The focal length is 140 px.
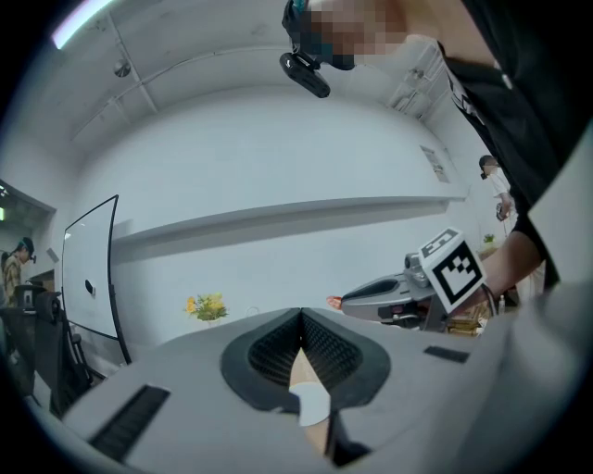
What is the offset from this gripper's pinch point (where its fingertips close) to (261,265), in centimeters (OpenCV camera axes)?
(-23.4, 12.3, 73.9)

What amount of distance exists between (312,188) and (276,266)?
541mm

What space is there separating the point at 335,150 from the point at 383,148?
0.59 meters

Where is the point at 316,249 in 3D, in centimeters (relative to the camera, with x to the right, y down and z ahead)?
(12.2, 8.2, 91.5)

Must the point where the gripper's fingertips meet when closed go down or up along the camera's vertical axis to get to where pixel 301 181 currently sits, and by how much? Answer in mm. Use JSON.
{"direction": "up", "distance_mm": 405}

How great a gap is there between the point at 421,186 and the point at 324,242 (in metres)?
1.20

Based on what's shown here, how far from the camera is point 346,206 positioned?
1007 millimetres

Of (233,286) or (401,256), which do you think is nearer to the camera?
(233,286)

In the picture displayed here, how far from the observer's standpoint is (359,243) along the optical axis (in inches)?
38.12

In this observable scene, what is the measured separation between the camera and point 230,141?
862mm

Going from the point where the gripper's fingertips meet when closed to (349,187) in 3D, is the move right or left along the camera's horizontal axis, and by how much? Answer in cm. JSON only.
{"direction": "right", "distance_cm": 35.0}

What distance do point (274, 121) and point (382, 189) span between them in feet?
3.41

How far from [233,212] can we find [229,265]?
33.4 cm

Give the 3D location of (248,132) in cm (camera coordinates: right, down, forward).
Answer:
(-38.1, -81.0, 90.3)

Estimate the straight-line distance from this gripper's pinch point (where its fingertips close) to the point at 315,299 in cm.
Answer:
82.0

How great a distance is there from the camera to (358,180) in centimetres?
93.4

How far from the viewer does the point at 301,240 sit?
3.005ft

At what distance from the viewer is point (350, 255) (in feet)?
3.08

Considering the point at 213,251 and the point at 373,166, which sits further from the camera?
the point at 373,166

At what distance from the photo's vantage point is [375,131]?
1.18 meters

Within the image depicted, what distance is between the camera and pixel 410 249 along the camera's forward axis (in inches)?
40.83

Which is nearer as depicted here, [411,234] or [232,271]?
[232,271]

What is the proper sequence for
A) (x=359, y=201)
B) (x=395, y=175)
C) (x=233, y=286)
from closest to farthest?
(x=233, y=286)
(x=359, y=201)
(x=395, y=175)

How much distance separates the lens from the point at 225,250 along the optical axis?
839 mm

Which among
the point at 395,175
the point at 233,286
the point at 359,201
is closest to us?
the point at 233,286

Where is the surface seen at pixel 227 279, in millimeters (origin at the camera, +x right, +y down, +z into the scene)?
(-441, 264, 803)

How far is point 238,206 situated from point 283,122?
857 millimetres
